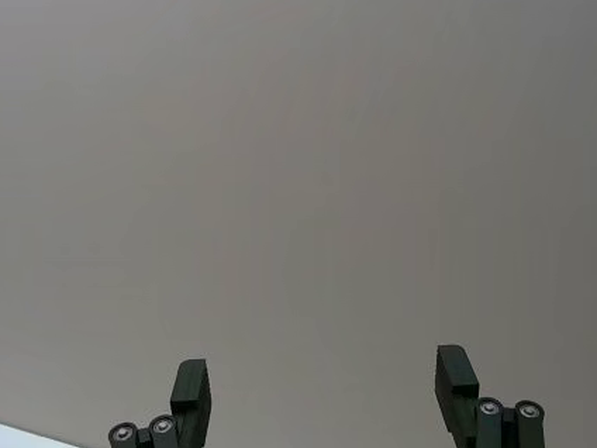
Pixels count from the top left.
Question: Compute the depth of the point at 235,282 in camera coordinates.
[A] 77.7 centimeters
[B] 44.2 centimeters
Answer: [B] 44.2 centimeters

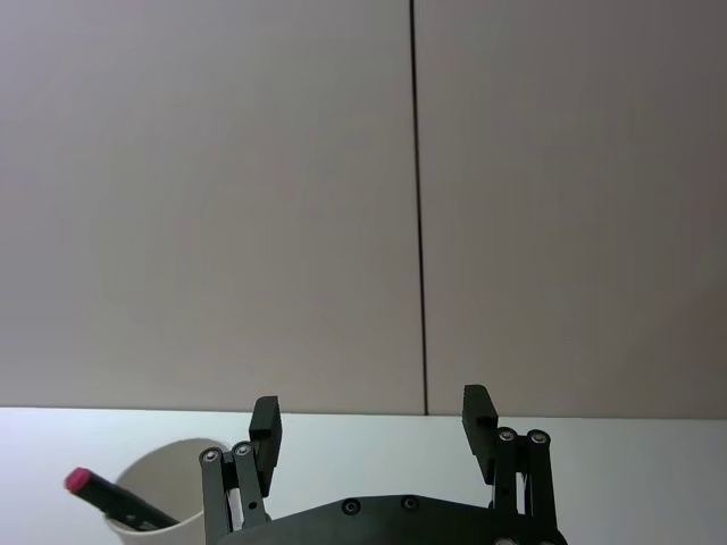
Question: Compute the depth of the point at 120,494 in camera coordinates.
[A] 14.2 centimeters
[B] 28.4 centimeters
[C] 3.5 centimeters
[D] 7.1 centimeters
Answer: [B] 28.4 centimeters

